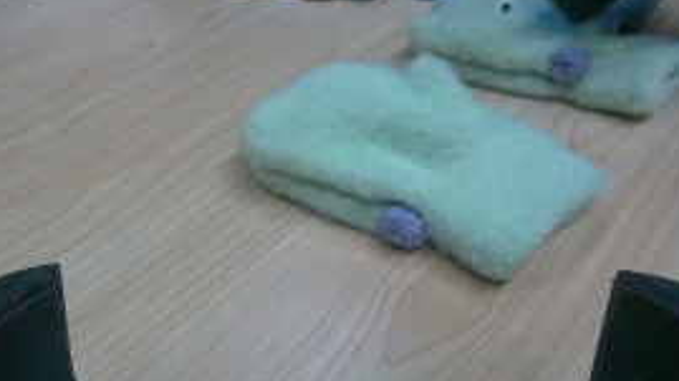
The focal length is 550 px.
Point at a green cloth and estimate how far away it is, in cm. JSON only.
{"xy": [374, 137], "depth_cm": 18.3}
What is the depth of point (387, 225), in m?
0.174
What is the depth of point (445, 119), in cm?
19.4
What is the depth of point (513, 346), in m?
0.149
